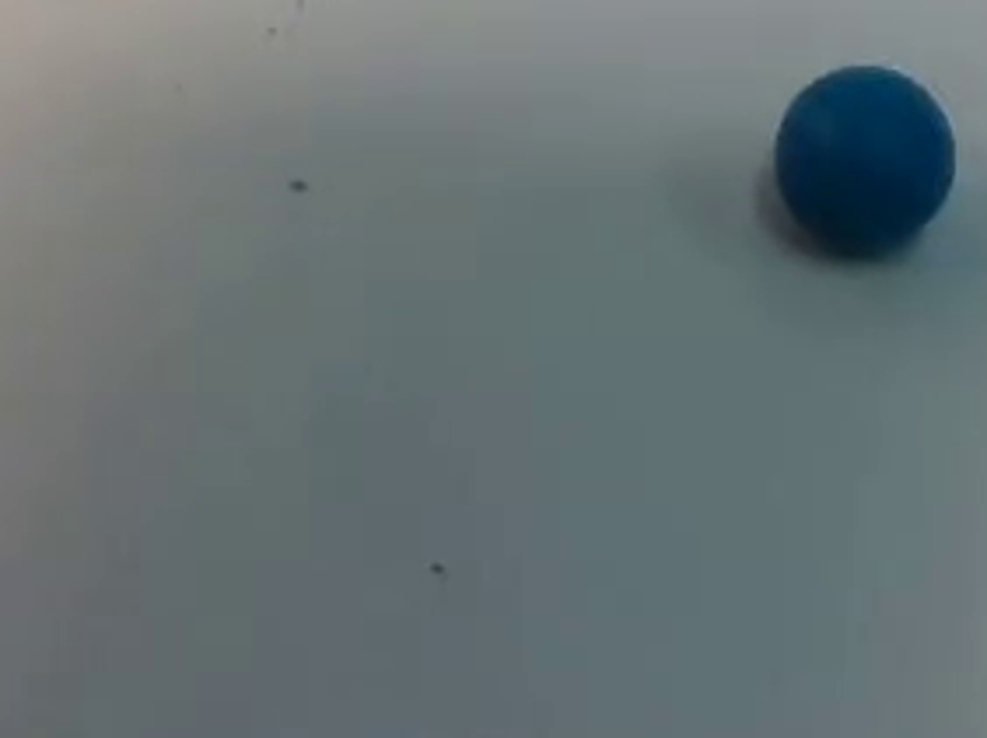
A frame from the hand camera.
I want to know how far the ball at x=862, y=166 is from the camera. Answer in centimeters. 48.8
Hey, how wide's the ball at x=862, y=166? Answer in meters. 0.043
